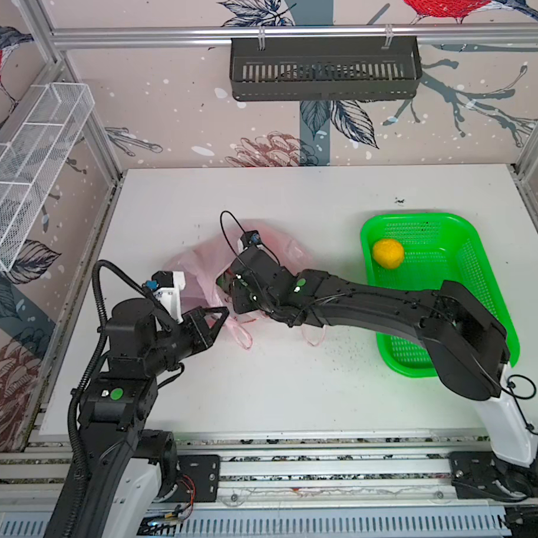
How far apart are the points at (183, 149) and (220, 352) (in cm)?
60.7
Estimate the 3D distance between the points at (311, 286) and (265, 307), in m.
0.12
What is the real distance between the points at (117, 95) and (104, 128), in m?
0.12
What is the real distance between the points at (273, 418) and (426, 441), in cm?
29.2
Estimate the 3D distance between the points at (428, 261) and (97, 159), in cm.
94.5
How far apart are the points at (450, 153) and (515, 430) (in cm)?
83.4
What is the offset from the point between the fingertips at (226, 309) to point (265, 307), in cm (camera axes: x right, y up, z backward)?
7.4, 1.6, 4.9
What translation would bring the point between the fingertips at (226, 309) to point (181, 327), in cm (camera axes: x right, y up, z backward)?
-5.6, -0.6, 9.2
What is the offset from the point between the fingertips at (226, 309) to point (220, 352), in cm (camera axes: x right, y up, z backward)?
-3.5, -12.1, -12.6
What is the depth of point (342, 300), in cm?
60.7
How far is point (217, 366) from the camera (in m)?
0.88
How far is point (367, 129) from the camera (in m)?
1.21
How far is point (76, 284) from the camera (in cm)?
107.2
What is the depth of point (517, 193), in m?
1.20
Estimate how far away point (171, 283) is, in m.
0.72
